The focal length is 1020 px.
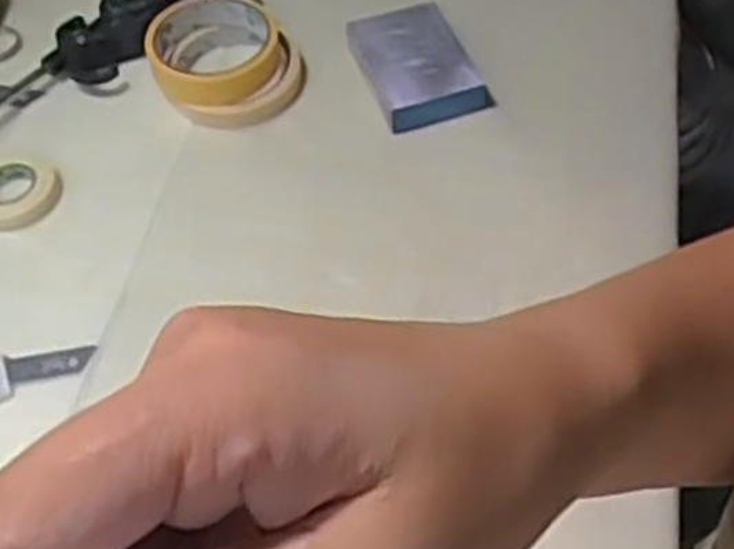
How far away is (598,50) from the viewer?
2.388 ft

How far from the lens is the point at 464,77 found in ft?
2.214

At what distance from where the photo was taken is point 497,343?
194 millimetres

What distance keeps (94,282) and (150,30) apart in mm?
186

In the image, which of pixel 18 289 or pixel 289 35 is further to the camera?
pixel 289 35

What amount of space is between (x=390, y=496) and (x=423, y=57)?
1.823ft

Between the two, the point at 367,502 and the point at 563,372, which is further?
the point at 563,372

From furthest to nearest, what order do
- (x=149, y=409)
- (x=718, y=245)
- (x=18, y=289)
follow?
(x=18, y=289) > (x=718, y=245) > (x=149, y=409)

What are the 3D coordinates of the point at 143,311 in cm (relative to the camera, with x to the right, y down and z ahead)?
(-13.0, 2.0, 62.9)

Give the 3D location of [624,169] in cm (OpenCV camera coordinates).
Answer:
(17.9, -7.2, 68.9)

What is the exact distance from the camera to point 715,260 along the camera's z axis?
30.4cm

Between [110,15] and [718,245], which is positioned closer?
[718,245]

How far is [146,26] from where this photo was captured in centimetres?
72.1

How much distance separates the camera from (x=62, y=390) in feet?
1.966

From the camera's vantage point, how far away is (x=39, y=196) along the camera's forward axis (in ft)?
2.223

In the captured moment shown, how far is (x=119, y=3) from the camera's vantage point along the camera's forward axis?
2.454ft

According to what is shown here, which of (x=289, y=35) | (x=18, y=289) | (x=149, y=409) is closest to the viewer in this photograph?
(x=149, y=409)

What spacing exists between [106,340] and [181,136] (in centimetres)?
15.3

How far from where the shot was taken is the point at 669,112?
27.56 inches

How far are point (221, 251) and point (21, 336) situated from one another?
12.2cm

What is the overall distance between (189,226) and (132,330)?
0.255 feet

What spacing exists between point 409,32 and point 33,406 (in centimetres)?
33.5

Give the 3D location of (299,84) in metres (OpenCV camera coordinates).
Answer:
(-0.047, -0.135, 0.719)
